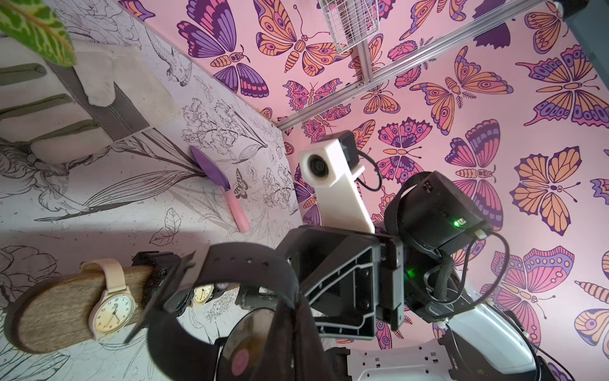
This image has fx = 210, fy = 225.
How far back from the lens is point (66, 300) in inches?
Answer: 7
I need to know if the stand near (55, 310) is closer than 4.8 in to the camera. Answer yes or no.
Answer: No.
In this image, is point (165, 56) over 10 in away from the camera? Answer yes or no.
Answer: Yes.
